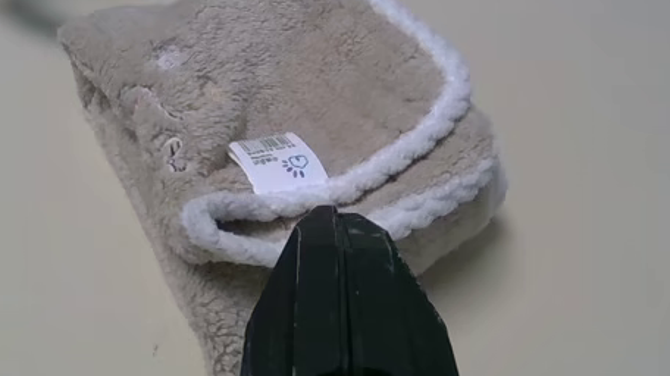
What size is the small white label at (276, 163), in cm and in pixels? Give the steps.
True span: about 2.5 cm
Endpoints: (242, 169), (316, 156)
Span in the image = sqrt((316 - 242)^2 + (169 - 156)^2) = 75 px
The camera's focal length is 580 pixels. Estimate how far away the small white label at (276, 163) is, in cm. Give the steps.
Distance = focal length * true span / span in the image = 580 * 2.5 / 75 = 19.3 cm
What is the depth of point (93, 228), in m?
0.216
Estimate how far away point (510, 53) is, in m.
0.310
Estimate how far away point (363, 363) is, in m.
0.078
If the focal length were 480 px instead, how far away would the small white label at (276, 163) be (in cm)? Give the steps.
Distance = focal length * true span / span in the image = 480 * 2.5 / 75 = 16.0 cm
